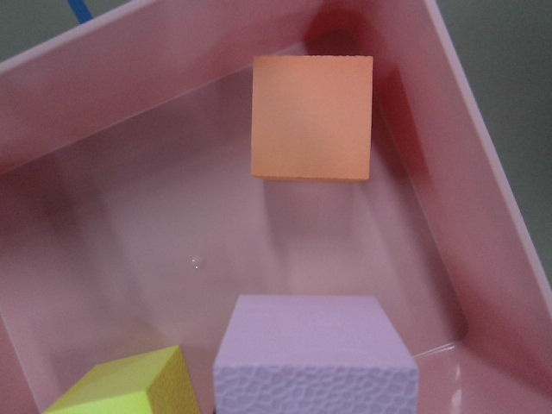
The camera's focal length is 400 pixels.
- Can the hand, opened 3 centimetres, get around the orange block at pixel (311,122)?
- no
